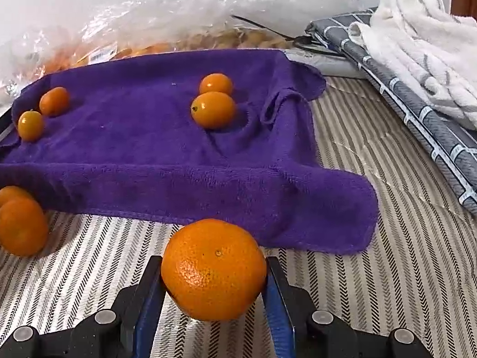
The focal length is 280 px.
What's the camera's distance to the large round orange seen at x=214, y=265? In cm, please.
9.8 centimeters
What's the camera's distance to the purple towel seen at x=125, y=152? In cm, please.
21.7 centimeters
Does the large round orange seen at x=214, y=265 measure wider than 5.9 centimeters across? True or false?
False
